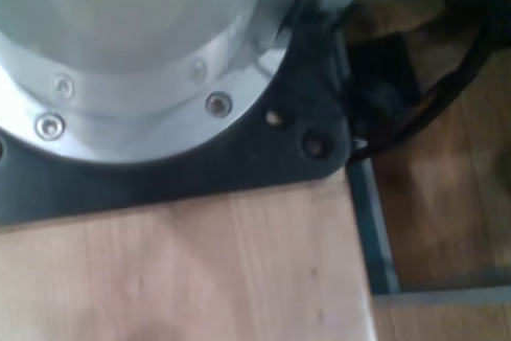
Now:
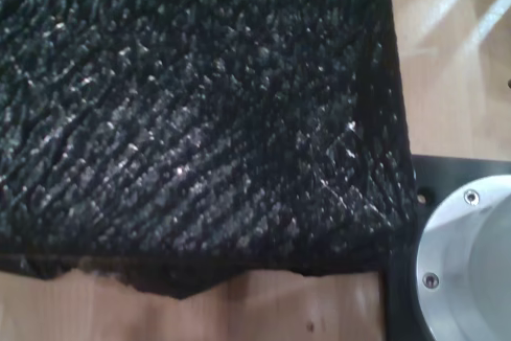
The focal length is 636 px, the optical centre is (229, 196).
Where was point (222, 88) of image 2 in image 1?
out of view
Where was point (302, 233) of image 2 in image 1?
out of view
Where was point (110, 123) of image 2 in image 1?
out of view
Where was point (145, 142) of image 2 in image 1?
out of view
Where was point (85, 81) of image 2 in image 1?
out of view
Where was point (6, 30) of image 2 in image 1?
out of view
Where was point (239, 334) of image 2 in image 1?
out of view
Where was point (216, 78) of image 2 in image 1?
out of view
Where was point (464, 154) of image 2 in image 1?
out of view
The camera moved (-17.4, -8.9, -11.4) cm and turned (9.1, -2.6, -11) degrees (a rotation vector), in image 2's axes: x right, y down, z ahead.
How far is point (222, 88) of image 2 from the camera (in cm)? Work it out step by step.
In image 1: out of view, so can't triangulate
Depth ≈ 26.0 cm
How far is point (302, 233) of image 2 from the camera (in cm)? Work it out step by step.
In image 1: out of view, so can't triangulate
Depth ≈ 24.4 cm
